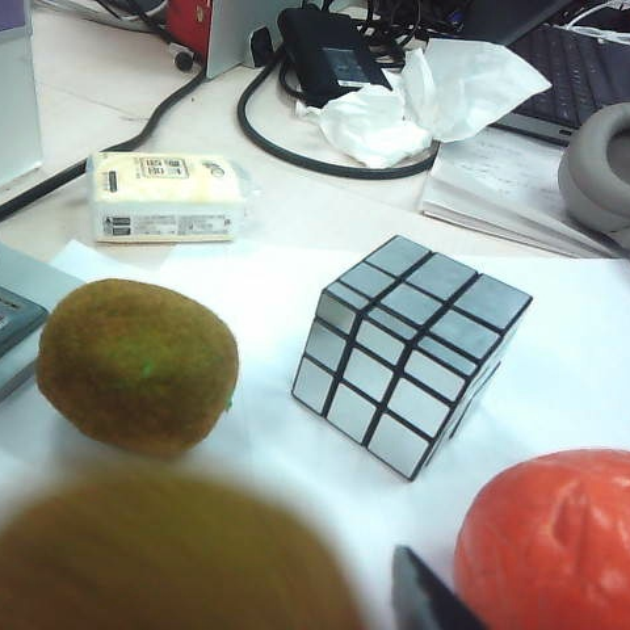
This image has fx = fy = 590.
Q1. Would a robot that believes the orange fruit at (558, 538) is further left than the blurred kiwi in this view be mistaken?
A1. yes

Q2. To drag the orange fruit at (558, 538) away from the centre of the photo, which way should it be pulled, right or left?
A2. right

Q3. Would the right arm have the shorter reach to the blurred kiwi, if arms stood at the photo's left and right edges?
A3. no

